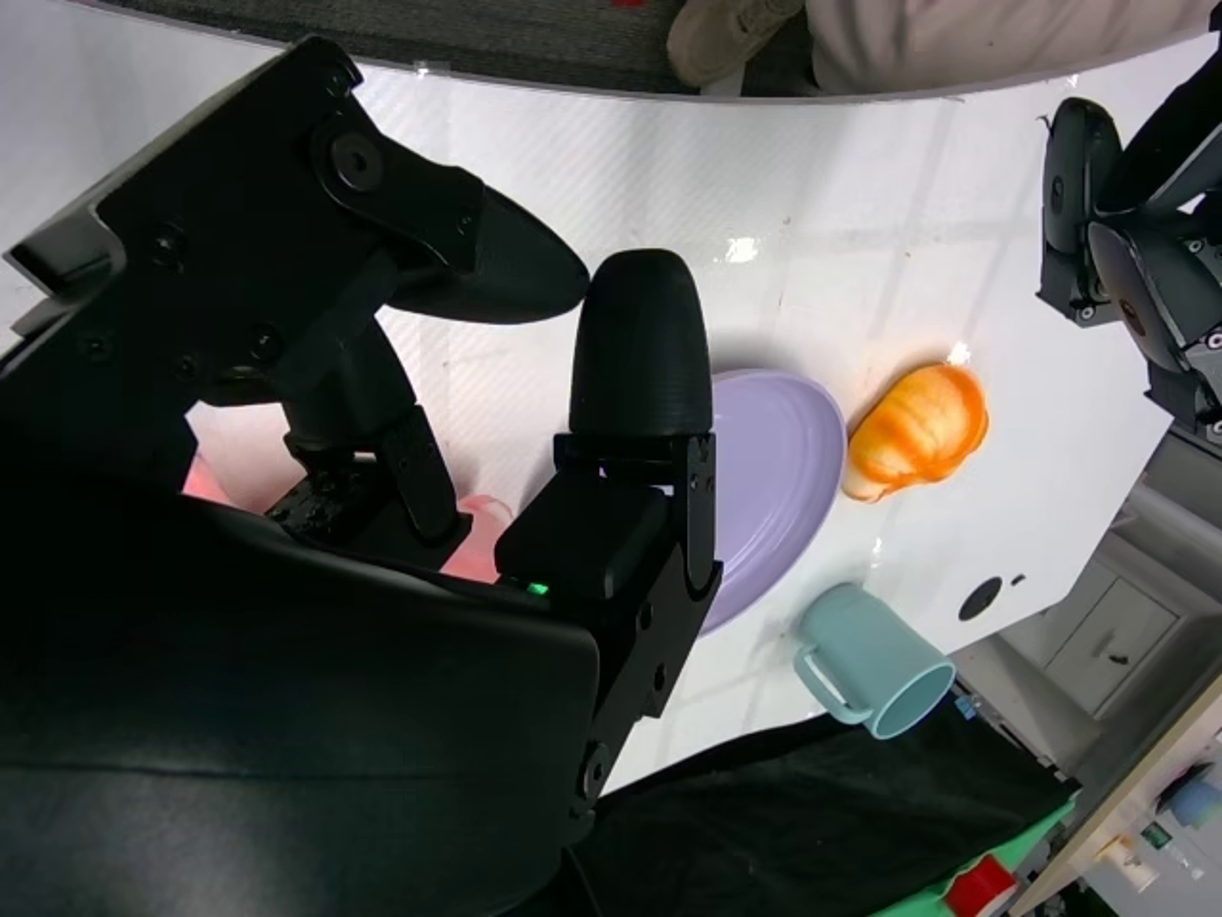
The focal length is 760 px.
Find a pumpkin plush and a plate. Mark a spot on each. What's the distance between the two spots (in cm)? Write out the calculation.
Pumpkin plush: at (917, 430), depth ~ 45.6 cm
Plate: at (774, 469), depth ~ 45.7 cm
Offset across the image ~ 9.0 cm
Depth offset = 45.7 - 45.6 = 0.1 cm
Straight-line distance = sqrt(offset across the image**2 + depth offset**2) = sqrt(9.0**2 + 0.1**2) = 9.0 cm
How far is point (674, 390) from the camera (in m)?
0.121
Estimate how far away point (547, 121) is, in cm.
27.5
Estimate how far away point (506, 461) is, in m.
0.352
